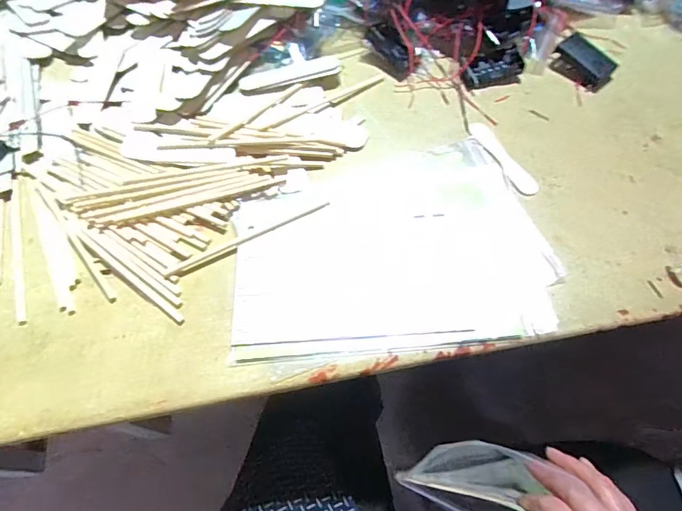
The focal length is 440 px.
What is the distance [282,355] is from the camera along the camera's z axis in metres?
0.322

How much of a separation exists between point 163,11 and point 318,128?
0.746ft

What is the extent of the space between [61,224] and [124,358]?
0.465 feet

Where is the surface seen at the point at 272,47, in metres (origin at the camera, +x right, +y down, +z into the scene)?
(-0.073, -0.221, 0.467)

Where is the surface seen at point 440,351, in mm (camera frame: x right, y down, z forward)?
(73, 70, 322)

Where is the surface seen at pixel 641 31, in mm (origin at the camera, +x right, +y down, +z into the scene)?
(332, -248, 483)

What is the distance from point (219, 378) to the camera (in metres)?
0.318

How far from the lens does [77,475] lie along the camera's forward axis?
927 millimetres

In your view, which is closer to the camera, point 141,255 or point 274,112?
point 141,255

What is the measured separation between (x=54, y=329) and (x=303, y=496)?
276mm

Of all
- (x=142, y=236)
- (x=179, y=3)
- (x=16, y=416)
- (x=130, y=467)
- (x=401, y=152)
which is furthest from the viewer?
(x=130, y=467)

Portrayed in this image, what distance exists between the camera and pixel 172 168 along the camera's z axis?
0.397m

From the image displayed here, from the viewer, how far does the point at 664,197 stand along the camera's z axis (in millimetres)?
377

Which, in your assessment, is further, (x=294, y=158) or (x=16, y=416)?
(x=294, y=158)

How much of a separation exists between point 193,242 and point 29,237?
0.144 meters

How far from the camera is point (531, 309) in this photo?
13.03 inches

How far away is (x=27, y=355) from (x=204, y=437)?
2.553ft

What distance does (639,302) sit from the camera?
334mm

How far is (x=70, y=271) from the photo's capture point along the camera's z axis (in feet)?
1.182

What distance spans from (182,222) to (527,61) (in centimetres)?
38.0

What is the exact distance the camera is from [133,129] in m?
0.422

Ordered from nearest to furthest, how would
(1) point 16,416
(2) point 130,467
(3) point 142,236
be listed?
(1) point 16,416 → (3) point 142,236 → (2) point 130,467

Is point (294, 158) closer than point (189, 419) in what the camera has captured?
Yes
